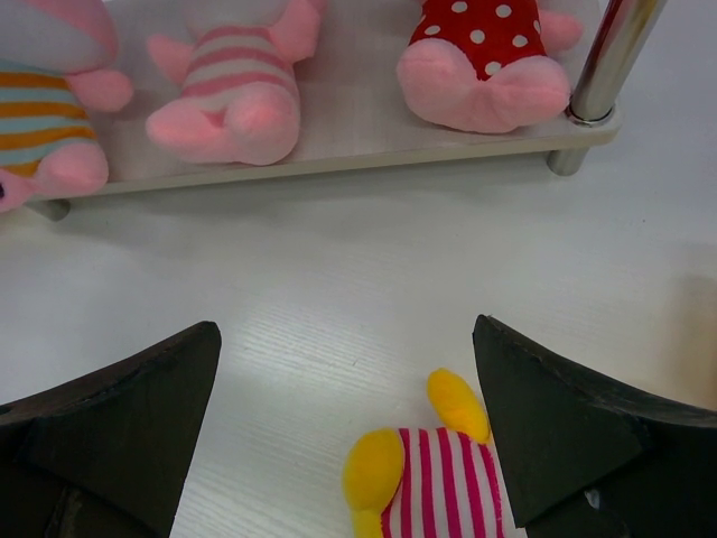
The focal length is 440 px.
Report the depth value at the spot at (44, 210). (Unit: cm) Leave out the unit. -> 40.2
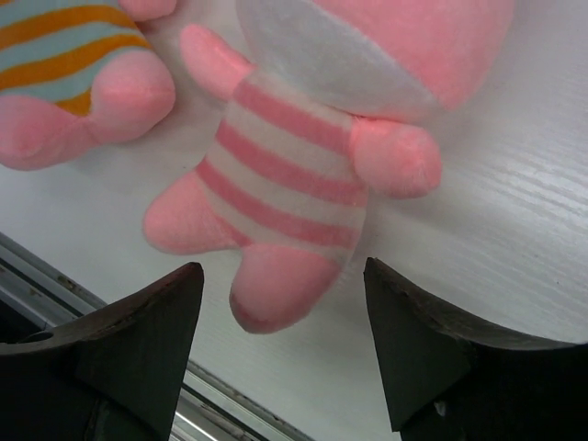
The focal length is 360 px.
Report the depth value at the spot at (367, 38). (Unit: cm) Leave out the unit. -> 10.5
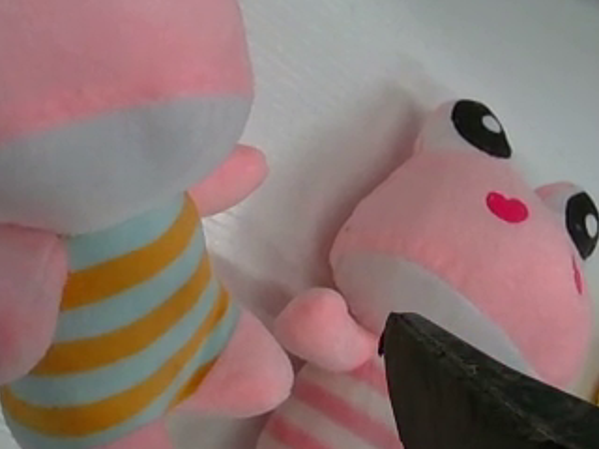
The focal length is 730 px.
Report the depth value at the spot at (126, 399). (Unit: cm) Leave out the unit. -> 19.8
